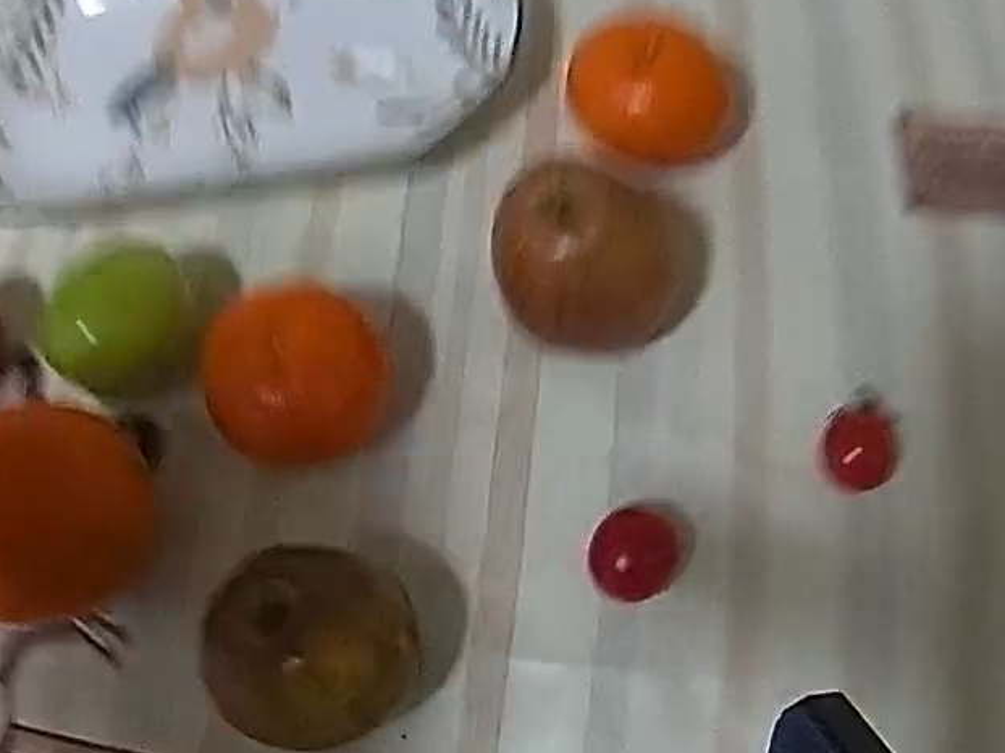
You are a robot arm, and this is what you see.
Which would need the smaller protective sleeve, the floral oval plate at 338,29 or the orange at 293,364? The orange.
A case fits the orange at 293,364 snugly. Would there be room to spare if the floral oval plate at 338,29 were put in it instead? No.
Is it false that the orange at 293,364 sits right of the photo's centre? Yes.
